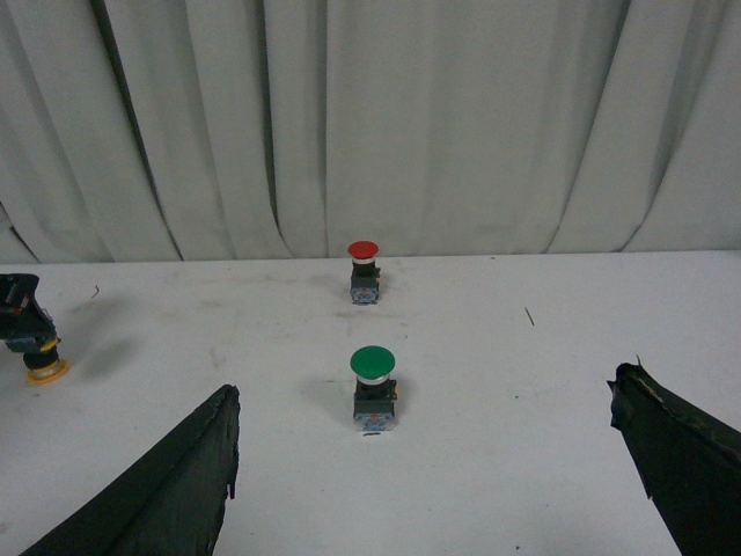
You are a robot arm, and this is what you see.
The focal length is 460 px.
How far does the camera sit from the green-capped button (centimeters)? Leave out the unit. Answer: 39.1
